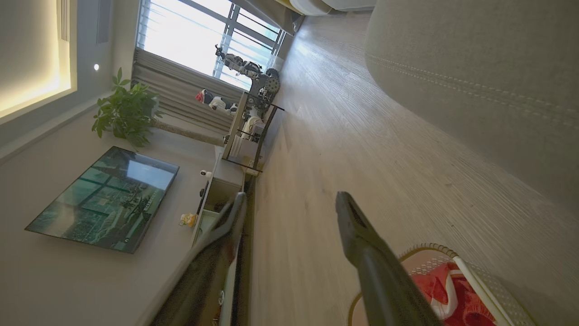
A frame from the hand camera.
In this image, the depth of the television near (104, 198) is roughly 6 ft.
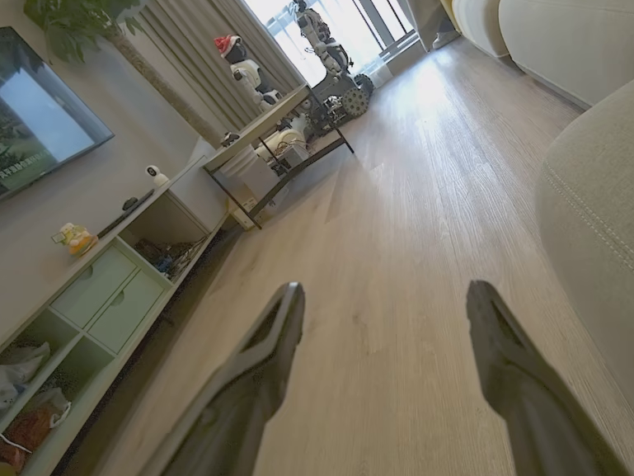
In this image, the depth of the low cabinet near (102, 294) is roughly 6 ft.
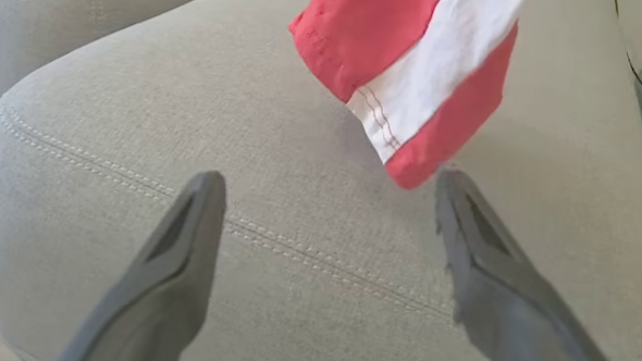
In this image, the depth of the point at (641, 262) is roughly 1 ft.
